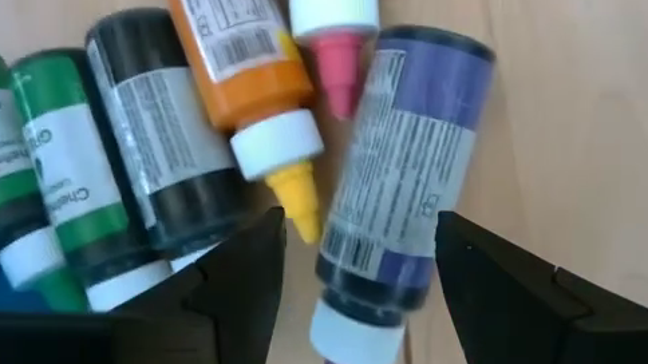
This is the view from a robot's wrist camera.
Question: To reach the orange bottle at column 253, row 82, which way would the purple-labelled bottle at column 431, row 66 need to slide across the image, right or left?
Answer: left

Question: Which vertical direction, in this photo, should the gripper move to close the distance between itself and the purple-labelled bottle at column 431, row 66?
Answer: up

